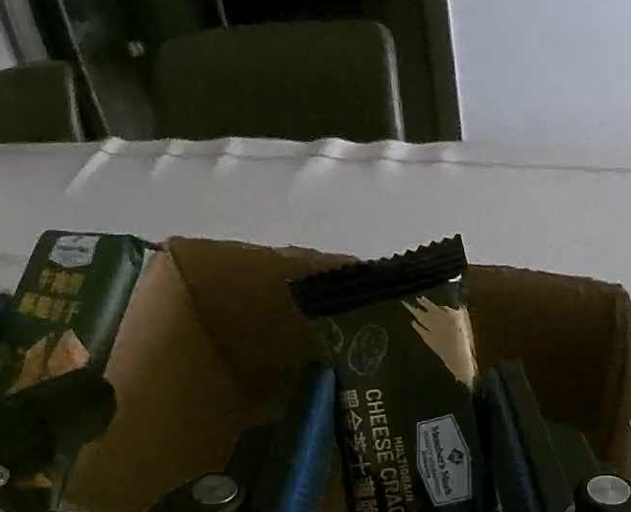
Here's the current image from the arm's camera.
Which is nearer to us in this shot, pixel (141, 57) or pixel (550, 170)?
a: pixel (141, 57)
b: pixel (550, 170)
b
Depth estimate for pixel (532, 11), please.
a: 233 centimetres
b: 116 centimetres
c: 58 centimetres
b
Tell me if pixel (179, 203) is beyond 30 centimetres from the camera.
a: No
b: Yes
b
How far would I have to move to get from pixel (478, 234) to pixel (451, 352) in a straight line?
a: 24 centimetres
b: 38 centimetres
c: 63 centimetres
b
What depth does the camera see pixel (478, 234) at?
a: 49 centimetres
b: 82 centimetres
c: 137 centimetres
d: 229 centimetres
a
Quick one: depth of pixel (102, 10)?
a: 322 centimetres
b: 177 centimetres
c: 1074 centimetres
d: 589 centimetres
b
